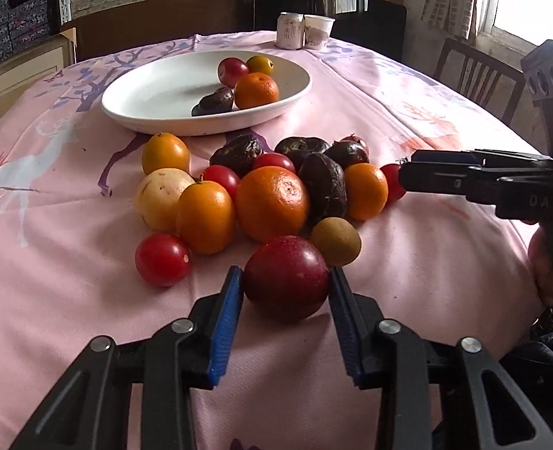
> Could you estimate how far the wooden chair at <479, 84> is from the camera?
70.3cm
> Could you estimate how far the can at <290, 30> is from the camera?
52.2cm
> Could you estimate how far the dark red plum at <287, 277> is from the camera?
10.5cm
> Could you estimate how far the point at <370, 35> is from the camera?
124.7cm
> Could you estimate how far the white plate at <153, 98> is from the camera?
30.8cm
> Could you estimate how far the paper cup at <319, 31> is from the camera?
52.9cm
